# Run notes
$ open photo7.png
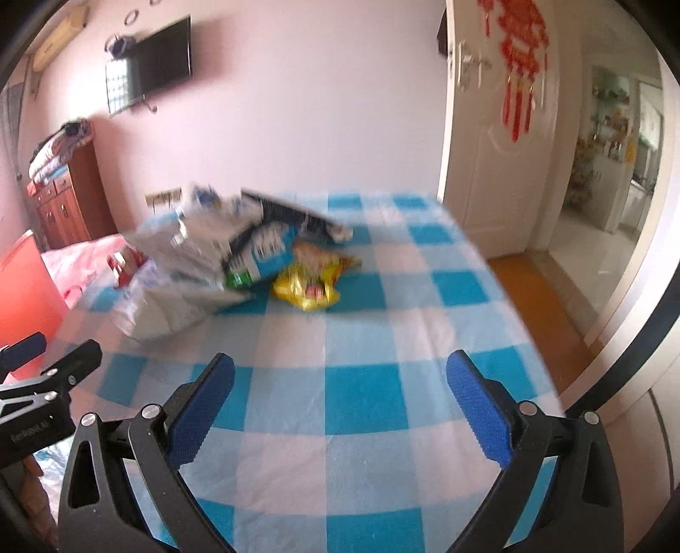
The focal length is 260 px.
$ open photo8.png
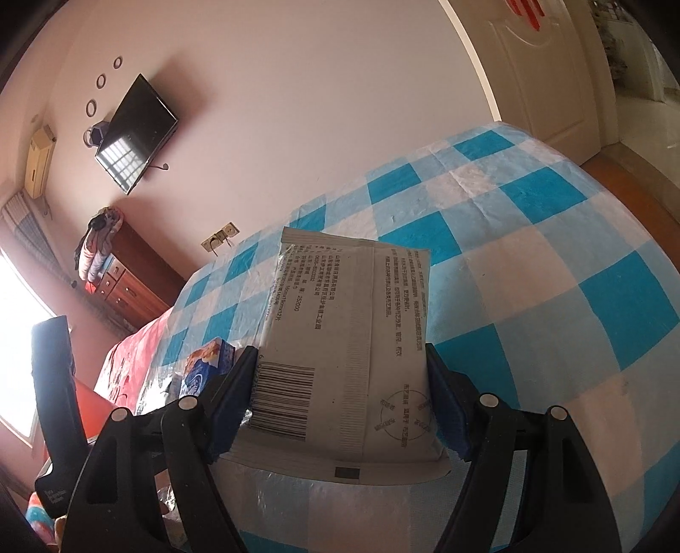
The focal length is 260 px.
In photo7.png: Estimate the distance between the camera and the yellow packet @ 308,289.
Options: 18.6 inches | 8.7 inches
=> 8.7 inches
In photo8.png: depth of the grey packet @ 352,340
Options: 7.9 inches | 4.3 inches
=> 4.3 inches
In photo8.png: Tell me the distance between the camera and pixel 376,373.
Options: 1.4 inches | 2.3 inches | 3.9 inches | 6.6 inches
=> 3.9 inches
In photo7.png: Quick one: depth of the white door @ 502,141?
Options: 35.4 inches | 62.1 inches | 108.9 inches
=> 35.4 inches
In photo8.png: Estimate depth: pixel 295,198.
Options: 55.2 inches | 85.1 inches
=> 55.2 inches
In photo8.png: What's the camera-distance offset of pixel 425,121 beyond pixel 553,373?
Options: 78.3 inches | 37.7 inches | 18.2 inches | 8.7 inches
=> 37.7 inches
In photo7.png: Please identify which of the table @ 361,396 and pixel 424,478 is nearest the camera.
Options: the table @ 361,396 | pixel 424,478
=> pixel 424,478
